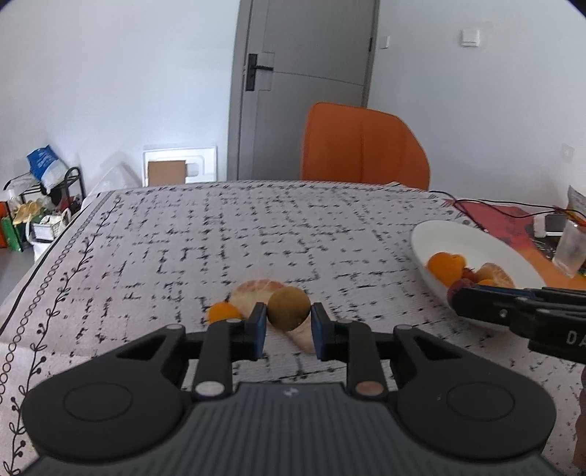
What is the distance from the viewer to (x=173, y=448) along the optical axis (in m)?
0.04

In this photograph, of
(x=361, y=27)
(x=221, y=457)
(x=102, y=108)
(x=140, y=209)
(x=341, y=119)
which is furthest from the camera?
(x=361, y=27)

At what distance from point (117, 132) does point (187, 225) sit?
1.49 m

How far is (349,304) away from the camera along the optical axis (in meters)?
0.24

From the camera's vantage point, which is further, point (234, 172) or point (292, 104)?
point (234, 172)

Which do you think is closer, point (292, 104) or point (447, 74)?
point (447, 74)

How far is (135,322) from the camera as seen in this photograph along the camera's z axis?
0.19 meters

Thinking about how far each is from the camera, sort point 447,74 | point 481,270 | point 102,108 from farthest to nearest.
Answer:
1. point 102,108
2. point 447,74
3. point 481,270

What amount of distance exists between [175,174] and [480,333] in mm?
1641

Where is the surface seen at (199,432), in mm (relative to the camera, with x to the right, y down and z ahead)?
(-19, 38, 43)

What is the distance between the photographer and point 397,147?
2.653 feet

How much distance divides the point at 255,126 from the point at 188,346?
162.9 centimetres

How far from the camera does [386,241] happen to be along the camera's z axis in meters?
0.35

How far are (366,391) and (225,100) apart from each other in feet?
5.43

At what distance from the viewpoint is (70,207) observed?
4.084 ft

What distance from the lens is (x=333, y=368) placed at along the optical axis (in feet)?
0.60

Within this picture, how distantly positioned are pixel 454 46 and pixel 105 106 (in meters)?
1.89

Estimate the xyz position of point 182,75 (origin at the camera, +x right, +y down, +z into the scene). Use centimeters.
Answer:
(-62.0, -96.7, 125.3)

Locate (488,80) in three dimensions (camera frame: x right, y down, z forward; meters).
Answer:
(0.771, -0.641, 0.705)

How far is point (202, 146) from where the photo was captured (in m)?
1.51

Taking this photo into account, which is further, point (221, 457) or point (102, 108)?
point (102, 108)

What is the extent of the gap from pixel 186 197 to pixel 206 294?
232 mm

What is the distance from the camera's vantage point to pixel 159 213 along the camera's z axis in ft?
1.15
